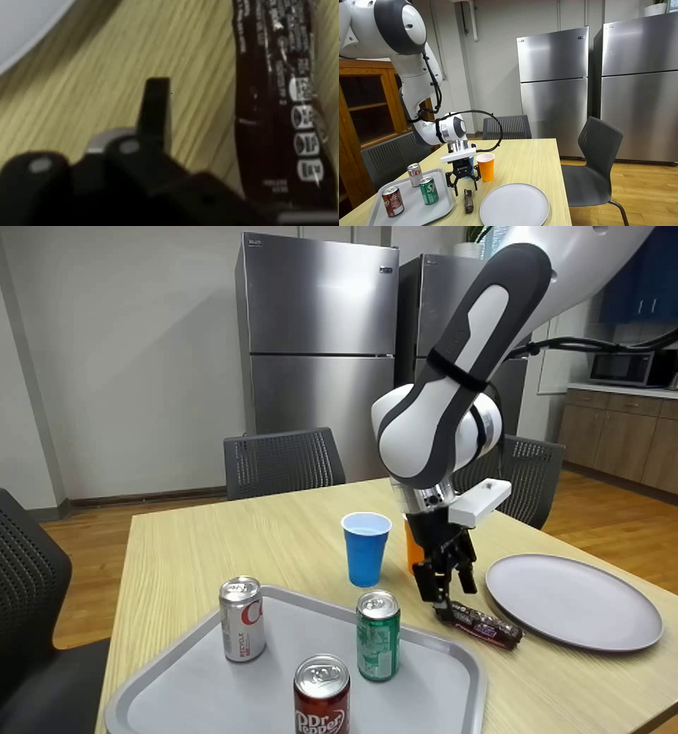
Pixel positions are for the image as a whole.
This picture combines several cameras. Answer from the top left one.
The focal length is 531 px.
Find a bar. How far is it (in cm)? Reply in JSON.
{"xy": [276, 22], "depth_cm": 16.9}
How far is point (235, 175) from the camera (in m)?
0.195
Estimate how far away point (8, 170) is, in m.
0.110
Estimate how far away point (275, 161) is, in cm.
16.6
